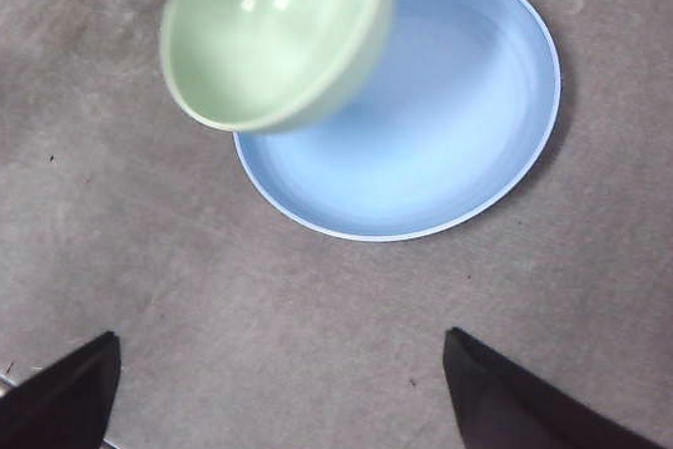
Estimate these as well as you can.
Q: How far is the fingertip position from the plate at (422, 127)?
[1] 27 centimetres [2] 58 centimetres [3] 12 centimetres
A: 1
Q: Measure how far the bowl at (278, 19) is from the gripper's fingertips.
[1] 287 centimetres [2] 130 centimetres [3] 59 centimetres [4] 27 centimetres
A: 4
